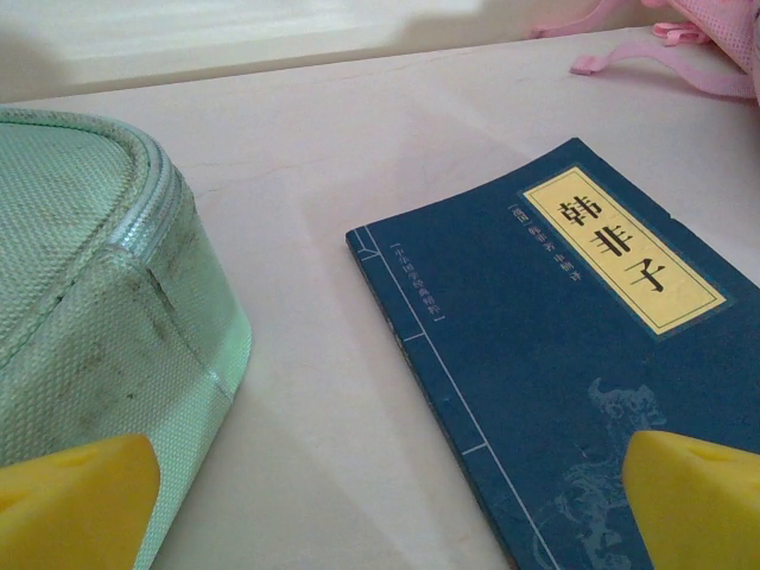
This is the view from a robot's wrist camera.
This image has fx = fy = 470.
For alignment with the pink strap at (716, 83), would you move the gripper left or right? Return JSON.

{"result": "right"}

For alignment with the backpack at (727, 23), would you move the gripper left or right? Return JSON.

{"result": "right"}

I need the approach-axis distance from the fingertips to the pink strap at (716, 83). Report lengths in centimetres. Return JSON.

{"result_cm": 26.9}

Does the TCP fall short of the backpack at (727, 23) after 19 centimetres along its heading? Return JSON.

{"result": true}

